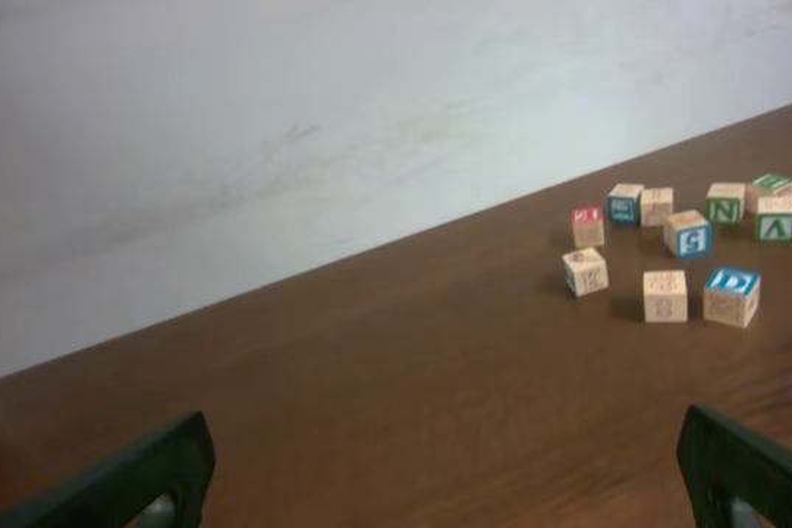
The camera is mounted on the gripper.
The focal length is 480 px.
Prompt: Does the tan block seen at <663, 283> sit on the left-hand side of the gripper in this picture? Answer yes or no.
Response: No

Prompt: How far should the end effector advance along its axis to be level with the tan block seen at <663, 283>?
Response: The tan block seen at <663, 283>: 26.2 cm.

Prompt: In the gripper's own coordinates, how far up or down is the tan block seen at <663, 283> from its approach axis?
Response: It's 10.7 cm down in the gripper's frame.

